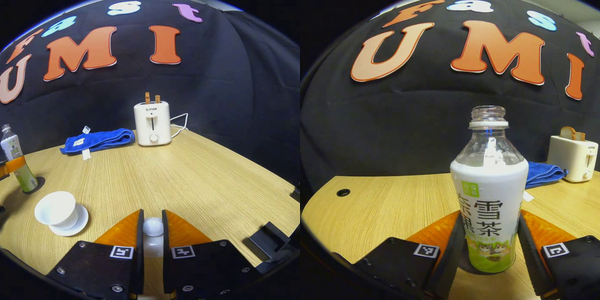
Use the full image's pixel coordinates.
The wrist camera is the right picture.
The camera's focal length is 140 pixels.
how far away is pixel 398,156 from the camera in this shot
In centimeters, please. 47.6
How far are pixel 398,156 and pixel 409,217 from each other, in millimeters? 260
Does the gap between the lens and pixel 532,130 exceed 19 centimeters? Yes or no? yes
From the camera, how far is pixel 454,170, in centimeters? 9.6
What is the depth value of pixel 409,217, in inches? 10.9
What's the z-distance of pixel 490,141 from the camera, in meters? 0.096
